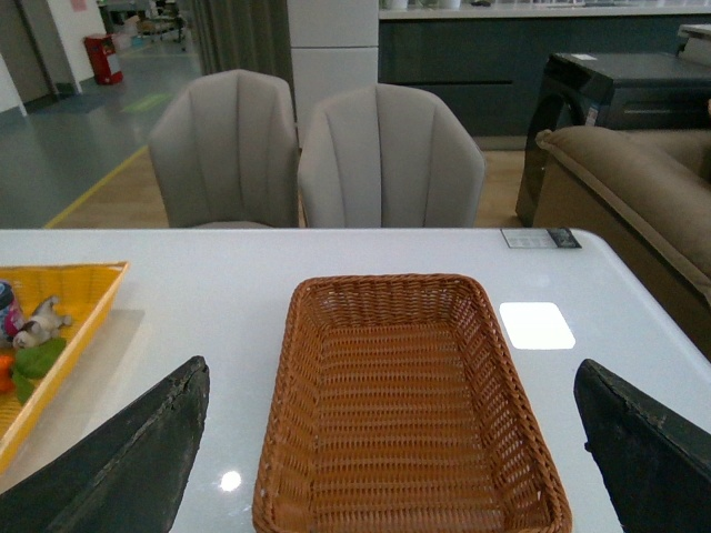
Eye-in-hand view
which nearer the spot at pixel (664, 313) vs the spot at pixel (288, 356) - the spot at pixel (288, 356)
distance from camera to the spot at pixel (470, 381) - 50.6 centimetres
the spot at pixel (531, 484) depth from viewpoint - 37.2 centimetres
range to the spot at pixel (540, 502) - 35.7 centimetres
the spot at pixel (223, 133) range from camera - 135.9 centimetres
measured depth of the spot at pixel (379, 149) - 112.1 centimetres
the spot at pixel (288, 356) ↔ the spot at pixel (531, 484) distance - 25.7 centimetres
